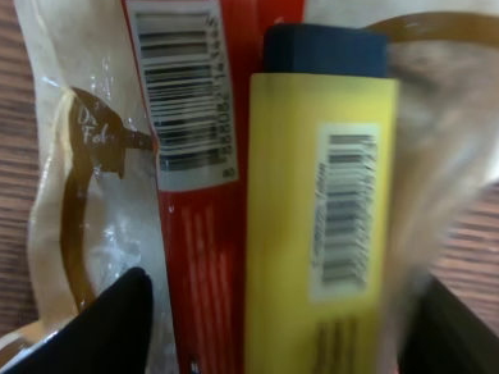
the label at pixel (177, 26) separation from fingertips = 6.1cm
